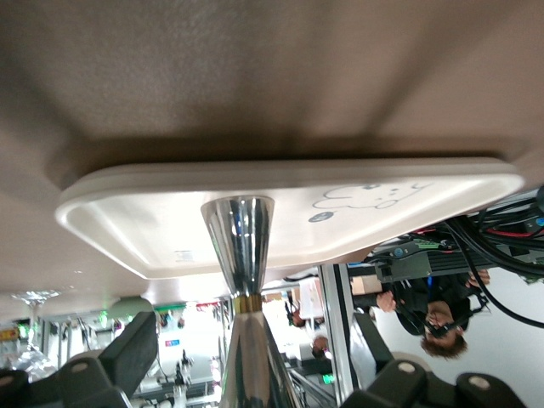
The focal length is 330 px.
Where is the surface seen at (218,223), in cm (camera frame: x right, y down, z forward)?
(-2.8, 0.8, 16.5)

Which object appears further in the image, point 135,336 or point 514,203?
point 514,203

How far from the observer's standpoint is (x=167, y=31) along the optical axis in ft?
0.213

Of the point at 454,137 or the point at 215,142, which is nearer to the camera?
the point at 215,142

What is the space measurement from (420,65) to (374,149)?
0.052 m

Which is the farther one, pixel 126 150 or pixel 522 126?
pixel 522 126

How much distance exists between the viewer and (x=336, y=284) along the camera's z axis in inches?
21.56

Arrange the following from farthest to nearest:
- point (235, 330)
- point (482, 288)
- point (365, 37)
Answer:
point (482, 288) → point (235, 330) → point (365, 37)

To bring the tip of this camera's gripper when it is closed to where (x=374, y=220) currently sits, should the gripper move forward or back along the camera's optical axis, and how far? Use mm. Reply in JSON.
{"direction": "forward", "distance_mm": 108}

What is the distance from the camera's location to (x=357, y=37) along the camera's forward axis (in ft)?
0.241

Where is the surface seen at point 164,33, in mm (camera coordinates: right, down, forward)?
(-22, -35, 66)

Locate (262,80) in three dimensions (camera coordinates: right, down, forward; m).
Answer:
(-0.003, -0.033, 0.084)

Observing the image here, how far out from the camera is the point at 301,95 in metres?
0.093

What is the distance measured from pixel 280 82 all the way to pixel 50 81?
0.054m

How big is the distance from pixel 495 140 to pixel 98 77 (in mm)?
155

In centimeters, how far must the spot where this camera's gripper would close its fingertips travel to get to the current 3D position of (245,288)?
2.2

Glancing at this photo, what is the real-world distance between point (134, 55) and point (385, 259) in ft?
1.778

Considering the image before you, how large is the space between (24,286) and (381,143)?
18.80 inches

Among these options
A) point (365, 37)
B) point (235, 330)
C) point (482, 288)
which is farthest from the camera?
point (482, 288)

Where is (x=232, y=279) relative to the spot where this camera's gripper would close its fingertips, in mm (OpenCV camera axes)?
(-11, -26, 4)

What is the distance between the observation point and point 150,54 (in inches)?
2.78

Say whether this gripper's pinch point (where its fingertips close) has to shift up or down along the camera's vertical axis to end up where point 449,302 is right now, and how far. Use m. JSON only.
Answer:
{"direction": "down", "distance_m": 0.447}

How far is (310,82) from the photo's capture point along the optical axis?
0.087 metres

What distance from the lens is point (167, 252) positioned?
0.952 ft

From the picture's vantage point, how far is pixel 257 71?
0.265 ft

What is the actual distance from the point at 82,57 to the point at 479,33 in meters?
0.090

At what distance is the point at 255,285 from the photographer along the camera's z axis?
0.168 m
